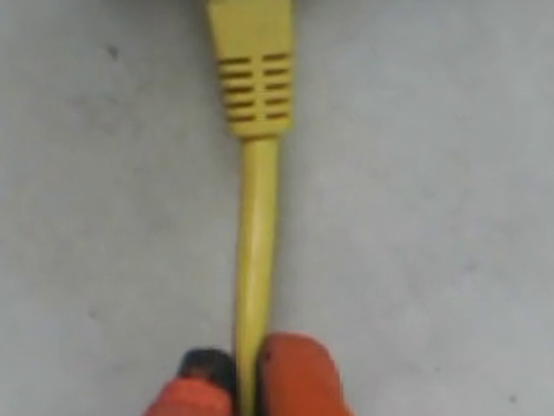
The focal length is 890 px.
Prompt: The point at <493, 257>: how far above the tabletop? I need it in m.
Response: 0.000 m

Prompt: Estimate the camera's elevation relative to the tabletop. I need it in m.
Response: 0.136 m

